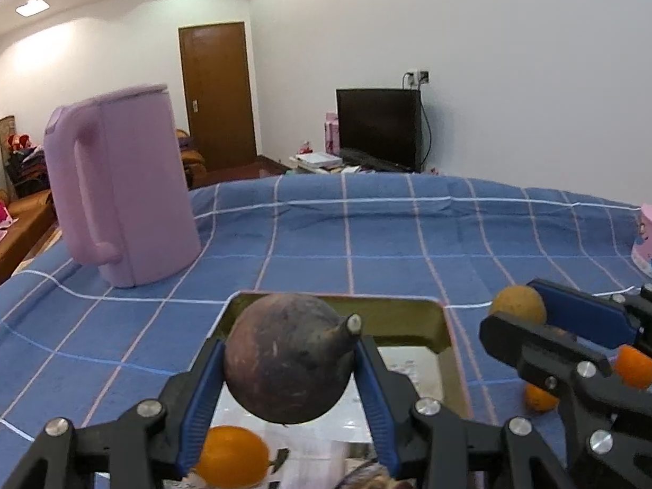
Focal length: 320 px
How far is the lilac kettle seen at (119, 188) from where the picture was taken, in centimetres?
around 28.8 centimetres

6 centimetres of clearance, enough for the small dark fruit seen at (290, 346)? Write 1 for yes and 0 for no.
1

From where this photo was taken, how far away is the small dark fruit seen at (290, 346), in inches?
around 3.8 inches

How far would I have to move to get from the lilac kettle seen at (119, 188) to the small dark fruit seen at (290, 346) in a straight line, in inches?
around 10.8 inches

